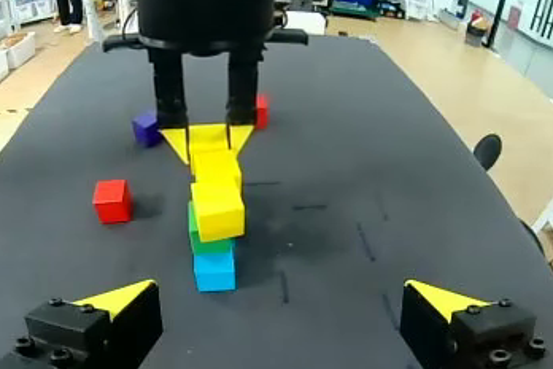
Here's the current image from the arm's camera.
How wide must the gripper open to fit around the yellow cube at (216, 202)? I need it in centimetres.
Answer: 2.9
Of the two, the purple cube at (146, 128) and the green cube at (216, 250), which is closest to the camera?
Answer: green cube
